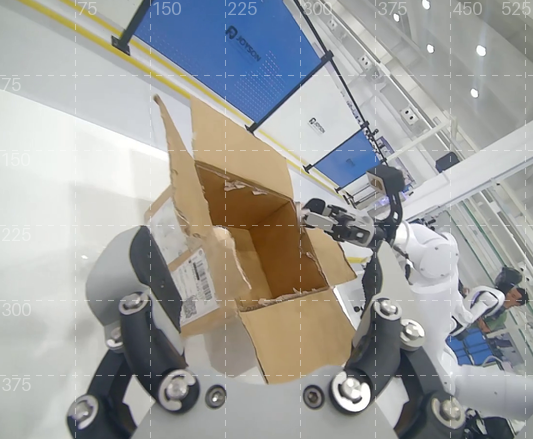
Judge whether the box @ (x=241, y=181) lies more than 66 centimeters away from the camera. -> no
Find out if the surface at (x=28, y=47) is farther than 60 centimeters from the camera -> yes
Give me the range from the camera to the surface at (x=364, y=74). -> 571.8 centimeters
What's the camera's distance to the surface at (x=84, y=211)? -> 35.6 centimeters
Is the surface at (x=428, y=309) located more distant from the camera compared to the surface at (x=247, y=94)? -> no
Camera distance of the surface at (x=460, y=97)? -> 524.4 centimeters
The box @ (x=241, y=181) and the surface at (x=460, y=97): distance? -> 716.0 centimeters
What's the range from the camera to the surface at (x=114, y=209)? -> 39.5 centimeters
